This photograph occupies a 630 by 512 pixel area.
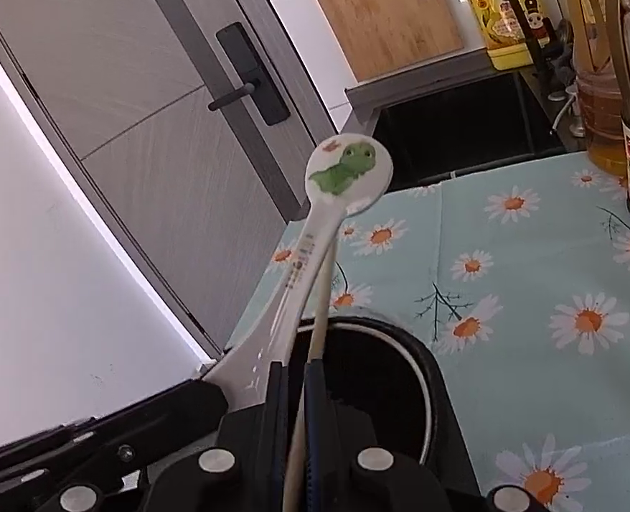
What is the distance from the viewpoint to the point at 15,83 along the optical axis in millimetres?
1176

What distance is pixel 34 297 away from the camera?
4.043ft

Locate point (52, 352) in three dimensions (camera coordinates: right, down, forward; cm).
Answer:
(-87.2, 32.0, 125.5)

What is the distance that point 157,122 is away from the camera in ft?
3.908

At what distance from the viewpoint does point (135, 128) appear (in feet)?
4.013

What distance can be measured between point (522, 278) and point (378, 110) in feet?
2.077

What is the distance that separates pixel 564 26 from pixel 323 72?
0.558m

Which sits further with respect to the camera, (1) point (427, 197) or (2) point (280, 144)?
(2) point (280, 144)

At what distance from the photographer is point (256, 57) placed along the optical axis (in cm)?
99.2

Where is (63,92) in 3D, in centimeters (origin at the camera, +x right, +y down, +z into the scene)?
(-80.0, -53.2, 118.2)

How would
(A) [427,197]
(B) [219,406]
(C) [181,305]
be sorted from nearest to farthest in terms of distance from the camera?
(B) [219,406]
(A) [427,197]
(C) [181,305]

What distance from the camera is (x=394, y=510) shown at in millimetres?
65

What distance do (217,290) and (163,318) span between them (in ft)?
1.060

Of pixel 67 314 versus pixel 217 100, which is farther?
pixel 67 314

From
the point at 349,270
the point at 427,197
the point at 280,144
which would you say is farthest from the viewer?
the point at 280,144

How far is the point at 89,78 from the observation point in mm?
1137

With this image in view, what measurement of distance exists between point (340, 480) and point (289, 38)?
103.1cm

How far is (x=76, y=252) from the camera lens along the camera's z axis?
4.618 feet

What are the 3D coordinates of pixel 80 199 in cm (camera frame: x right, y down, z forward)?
(-85.4, -21.3, 144.5)

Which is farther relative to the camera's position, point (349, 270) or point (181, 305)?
point (181, 305)

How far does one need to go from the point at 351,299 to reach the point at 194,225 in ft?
3.544

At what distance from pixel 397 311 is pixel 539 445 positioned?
0.187m

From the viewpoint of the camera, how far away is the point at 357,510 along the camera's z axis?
69 mm
